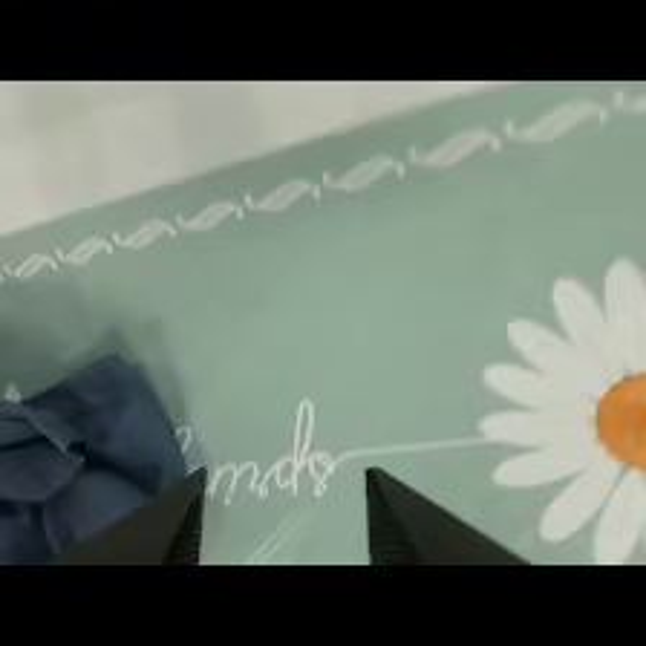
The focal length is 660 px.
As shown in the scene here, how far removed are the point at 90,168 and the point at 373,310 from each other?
15.2 centimetres

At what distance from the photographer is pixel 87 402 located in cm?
33.0

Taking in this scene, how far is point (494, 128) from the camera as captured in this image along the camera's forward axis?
251 millimetres

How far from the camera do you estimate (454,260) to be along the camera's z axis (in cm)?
26.6

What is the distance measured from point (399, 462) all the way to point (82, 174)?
20.2cm

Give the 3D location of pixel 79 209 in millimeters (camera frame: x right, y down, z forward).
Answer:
(-99, -74, 324)

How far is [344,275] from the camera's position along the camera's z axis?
0.28 m

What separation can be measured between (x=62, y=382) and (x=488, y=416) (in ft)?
0.69

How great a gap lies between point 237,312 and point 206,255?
0.099 feet

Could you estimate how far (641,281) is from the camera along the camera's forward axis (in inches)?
9.52

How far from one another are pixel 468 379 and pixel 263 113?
141 millimetres

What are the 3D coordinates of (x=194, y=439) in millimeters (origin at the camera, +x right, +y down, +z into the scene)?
(-43, 41, 333)

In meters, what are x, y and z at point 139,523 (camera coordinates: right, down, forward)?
(-0.032, 0.037, 0.150)

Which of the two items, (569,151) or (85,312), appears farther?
(85,312)

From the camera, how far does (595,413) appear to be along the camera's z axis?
10.14 inches

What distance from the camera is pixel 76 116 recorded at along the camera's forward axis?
0.31 metres

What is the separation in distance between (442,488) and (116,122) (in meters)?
0.22

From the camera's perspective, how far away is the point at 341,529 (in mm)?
311

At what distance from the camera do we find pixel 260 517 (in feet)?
1.07
